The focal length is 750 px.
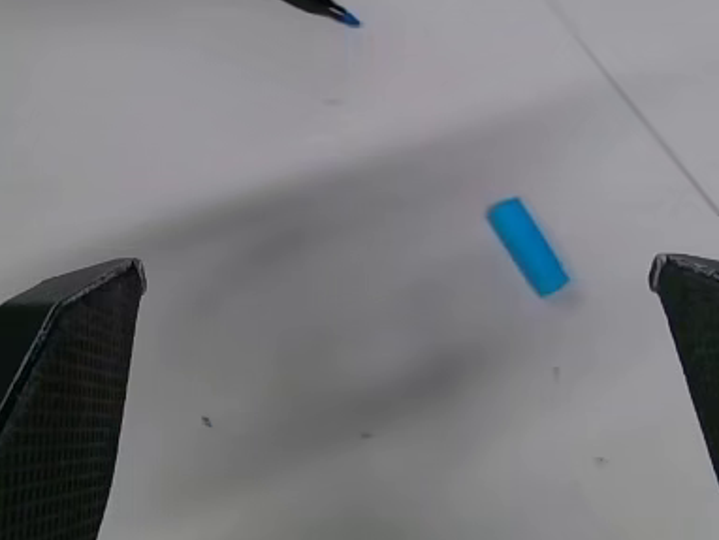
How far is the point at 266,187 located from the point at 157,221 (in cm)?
3.9

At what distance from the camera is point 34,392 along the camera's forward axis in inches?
2.58

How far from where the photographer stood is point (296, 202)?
0.239 m

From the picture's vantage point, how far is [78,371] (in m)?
0.076

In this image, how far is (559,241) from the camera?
267 mm

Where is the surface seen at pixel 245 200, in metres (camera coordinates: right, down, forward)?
(-0.036, -0.022, 0.232)

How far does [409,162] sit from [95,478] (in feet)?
0.652

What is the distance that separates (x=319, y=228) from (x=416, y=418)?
0.222 ft

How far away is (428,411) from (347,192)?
0.078 meters

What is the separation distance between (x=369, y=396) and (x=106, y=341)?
0.127m

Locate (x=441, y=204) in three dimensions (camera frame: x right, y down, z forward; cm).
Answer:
(2.8, -2.3, 25.9)

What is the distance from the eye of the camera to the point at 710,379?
0.094m

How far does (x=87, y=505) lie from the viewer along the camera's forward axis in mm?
78

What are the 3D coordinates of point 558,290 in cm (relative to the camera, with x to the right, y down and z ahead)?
(6.5, 0.7, 25.4)

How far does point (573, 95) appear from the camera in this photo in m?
0.310

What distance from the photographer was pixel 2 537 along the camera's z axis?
60 mm

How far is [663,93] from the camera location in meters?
0.328
